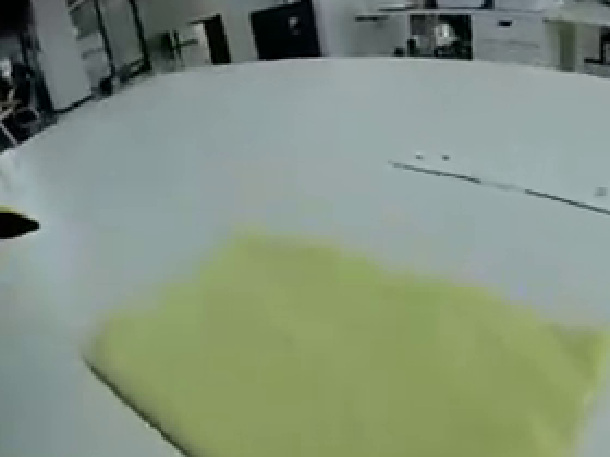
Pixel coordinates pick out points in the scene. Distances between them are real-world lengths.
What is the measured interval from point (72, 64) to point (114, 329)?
6248mm

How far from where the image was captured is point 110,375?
33.9 centimetres

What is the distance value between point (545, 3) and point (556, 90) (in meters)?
1.658

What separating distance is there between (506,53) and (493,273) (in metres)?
2.097

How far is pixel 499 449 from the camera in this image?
0.719ft

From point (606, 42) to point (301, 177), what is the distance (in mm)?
4418

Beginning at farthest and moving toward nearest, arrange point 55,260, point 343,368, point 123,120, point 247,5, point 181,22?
point 181,22 → point 247,5 → point 123,120 → point 55,260 → point 343,368

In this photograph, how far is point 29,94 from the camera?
14.627 feet

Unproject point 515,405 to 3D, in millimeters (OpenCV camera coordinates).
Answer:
(125, 105, 240)

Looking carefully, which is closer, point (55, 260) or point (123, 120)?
point (55, 260)

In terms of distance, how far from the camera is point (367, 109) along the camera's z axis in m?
0.798

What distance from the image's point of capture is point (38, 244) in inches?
24.02

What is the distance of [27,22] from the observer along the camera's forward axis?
482.0cm

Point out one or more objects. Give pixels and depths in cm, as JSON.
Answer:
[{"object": "yellow garment", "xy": [360, 397], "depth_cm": 27.6}]

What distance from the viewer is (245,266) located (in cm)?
43.0

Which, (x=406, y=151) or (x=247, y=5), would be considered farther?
(x=247, y=5)

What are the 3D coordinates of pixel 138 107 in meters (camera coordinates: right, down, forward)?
(-0.520, -0.381, 1.332)

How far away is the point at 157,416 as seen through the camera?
294mm
